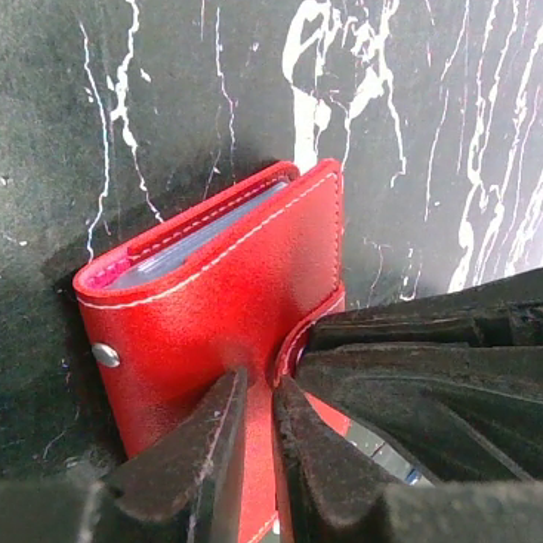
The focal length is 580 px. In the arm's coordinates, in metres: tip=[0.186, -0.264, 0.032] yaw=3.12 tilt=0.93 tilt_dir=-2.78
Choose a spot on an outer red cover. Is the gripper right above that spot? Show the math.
Outer red cover: at (249, 290)
Spot straight below the gripper: (250, 383)
Offset right in the picture ≈ 0.000 m
Offset up in the picture ≈ 0.028 m
Picture right, in the arm's axes = (cos(yaw), sin(yaw)) = (cos(3.12), sin(3.12)) = (-1.000, 0.022)
Picture up, in the arm's axes = (-sin(yaw), cos(yaw)) = (-0.022, -1.000)
Move = offset right × picture right + offset up × picture up = 0.000 × (-1.000, 0.022) + 0.028 × (-0.022, -1.000) = (-0.001, -0.028) m
Goal = tip + move = (0.186, -0.264) + (-0.001, -0.028) = (0.185, -0.292) m
Length of the move = √((-0.001)² + (-0.028)²) = 0.028 m
Lined up (within 0.02 m)? 0.028 ≥ 0.02, so no
